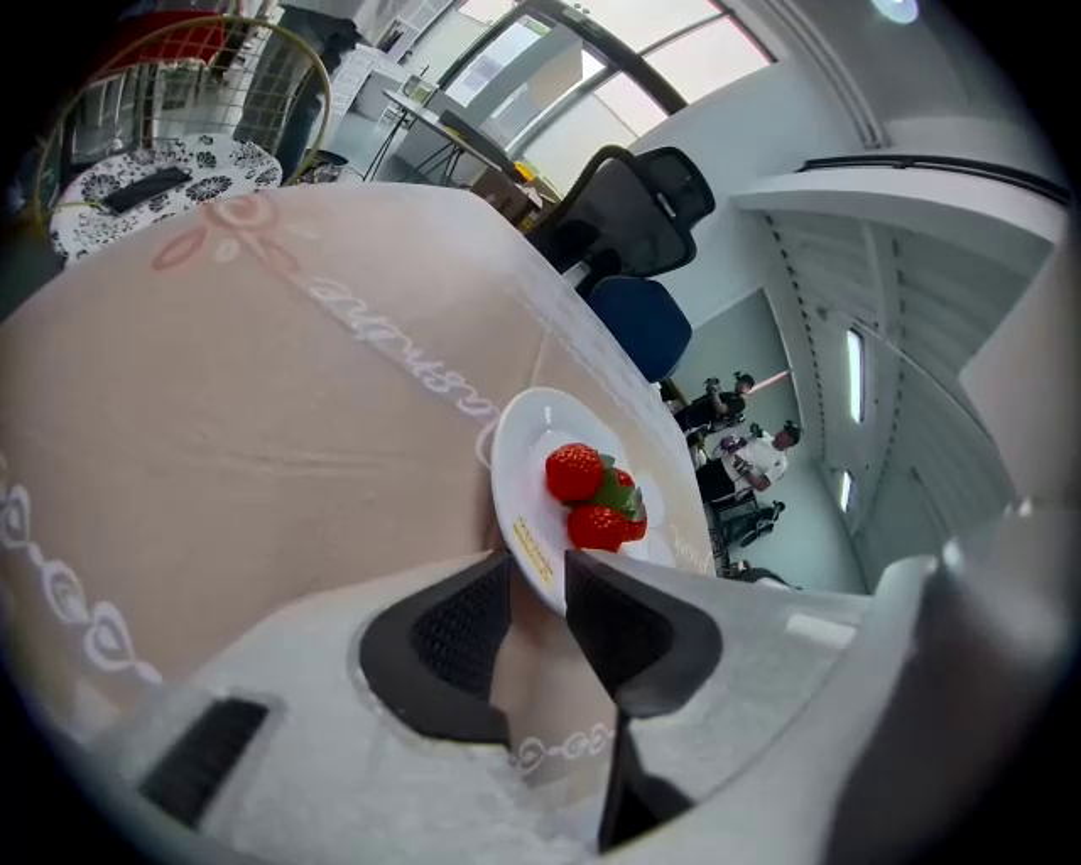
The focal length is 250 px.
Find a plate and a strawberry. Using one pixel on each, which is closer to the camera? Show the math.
Plate: at (543, 419), depth ≈ 16.7 cm
Strawberry: at (571, 467), depth ≈ 12.8 cm
Compare the depths: 12.8 < 16.7
Closer to the camera: strawberry
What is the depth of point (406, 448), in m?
0.099
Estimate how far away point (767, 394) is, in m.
3.573
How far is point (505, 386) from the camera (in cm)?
16.5
